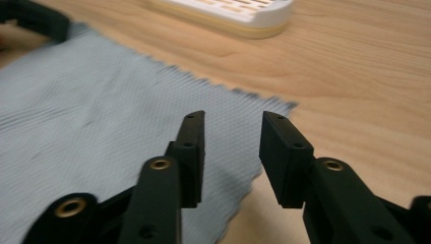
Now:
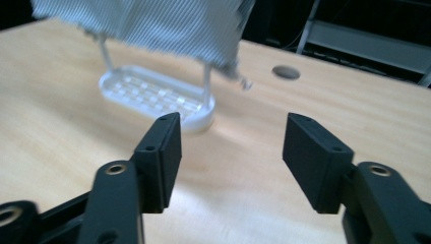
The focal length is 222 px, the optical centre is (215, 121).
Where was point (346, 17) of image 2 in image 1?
out of view
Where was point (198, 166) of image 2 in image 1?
[277, 71]
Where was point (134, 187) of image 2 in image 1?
on the gripper
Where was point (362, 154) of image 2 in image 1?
out of view
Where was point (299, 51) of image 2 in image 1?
out of view
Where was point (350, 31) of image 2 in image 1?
out of view
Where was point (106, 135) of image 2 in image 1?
[156, 41]
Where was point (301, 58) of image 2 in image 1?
out of view
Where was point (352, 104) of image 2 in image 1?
out of view
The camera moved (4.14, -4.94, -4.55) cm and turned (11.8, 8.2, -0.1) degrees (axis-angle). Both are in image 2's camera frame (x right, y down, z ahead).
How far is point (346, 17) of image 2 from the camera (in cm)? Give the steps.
In image 1: out of view, so can't triangulate
Depth by eye ~ 156.2 cm
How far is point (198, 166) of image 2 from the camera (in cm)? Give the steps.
In image 1: (277, 71)
Lens distortion: small
With the camera's turn undone = (277, 71) rotated by (-11.8, -8.2, 0.1) degrees = (243, 118)
Parallax in y = 118 - 166 = -48 px
Pixels from centre = 118 - 121 = -3 px
Depth = (focal length * move down - pixels from centre * move ahead) / parallax = (222 * (-4.94) - (-3) * (-4.55)) / (-48) = (-1096.68 - 13.65) / (-48) = -1110.33 / (-48) = 23.1 cm
